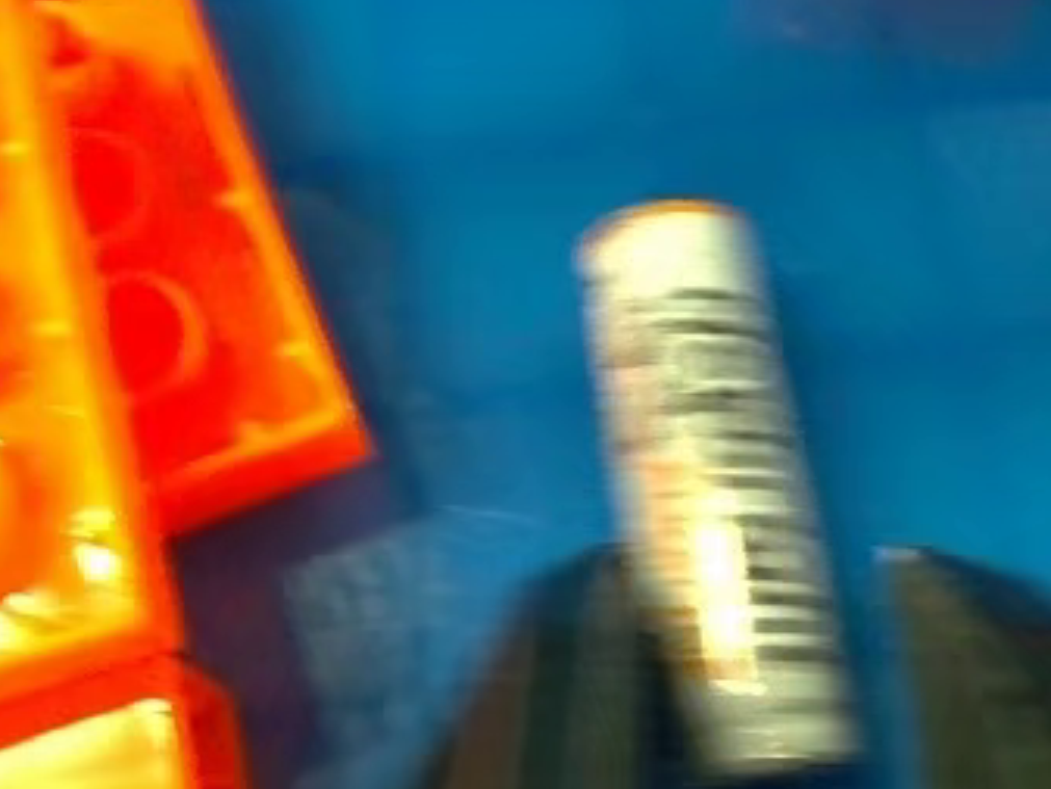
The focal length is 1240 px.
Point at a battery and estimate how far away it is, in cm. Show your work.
Pixel: (718, 513)
Edges: (648, 204), (777, 776)
Size in the image = sqrt((777 - 648)^2 + (776 - 204)^2) = 586 px
True size: about 5.0 cm
Distance = focal length * true size / size in the image = 1240 * 5.0 / 586 = 10.6 cm
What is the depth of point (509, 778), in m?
0.07
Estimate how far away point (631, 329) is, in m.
0.10
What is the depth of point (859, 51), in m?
0.12
